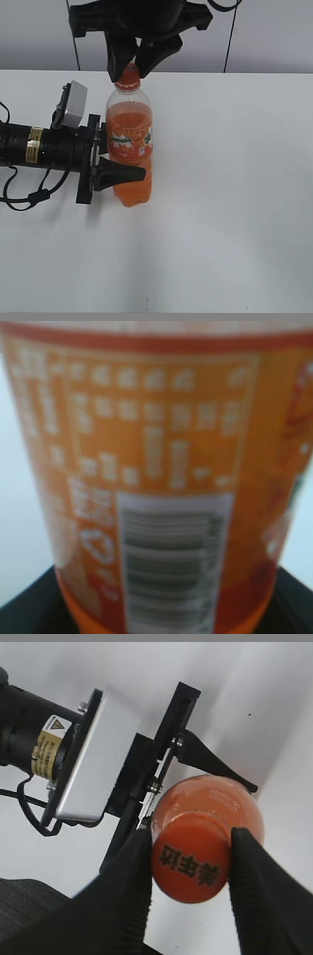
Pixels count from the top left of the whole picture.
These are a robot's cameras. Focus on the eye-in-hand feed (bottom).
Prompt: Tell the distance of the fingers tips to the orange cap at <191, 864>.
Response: 0.4 inches

